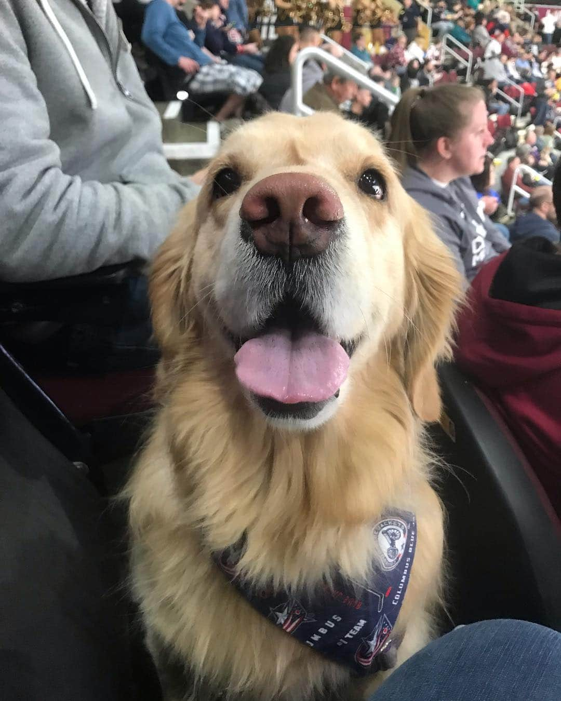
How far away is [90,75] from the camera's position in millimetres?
1063

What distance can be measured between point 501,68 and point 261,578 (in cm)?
338

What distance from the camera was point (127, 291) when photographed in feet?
3.76

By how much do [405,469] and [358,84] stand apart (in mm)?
2298

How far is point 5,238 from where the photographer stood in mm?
862

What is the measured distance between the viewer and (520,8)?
8.87 ft

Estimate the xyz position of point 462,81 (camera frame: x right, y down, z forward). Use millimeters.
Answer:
(1115, -1650, 2875)

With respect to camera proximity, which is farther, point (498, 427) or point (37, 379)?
point (37, 379)

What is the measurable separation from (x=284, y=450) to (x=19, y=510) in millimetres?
458

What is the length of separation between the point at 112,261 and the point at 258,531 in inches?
25.3

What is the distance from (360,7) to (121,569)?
2746 millimetres

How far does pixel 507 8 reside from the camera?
271cm

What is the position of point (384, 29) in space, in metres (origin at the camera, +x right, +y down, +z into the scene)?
(0.56, -1.72, 2.52)

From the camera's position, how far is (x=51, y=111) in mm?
1013

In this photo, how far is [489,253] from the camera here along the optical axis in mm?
2080

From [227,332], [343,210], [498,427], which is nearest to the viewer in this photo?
[343,210]

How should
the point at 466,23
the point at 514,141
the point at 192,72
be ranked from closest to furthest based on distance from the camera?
the point at 192,72 → the point at 466,23 → the point at 514,141

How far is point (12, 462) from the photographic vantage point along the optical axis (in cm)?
83

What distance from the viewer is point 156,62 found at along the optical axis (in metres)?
2.14

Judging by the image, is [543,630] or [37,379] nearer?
[543,630]

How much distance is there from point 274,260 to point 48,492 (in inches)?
24.6

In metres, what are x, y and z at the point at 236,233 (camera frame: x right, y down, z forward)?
(-0.06, -0.17, 0.67)

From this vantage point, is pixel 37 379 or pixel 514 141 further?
pixel 514 141
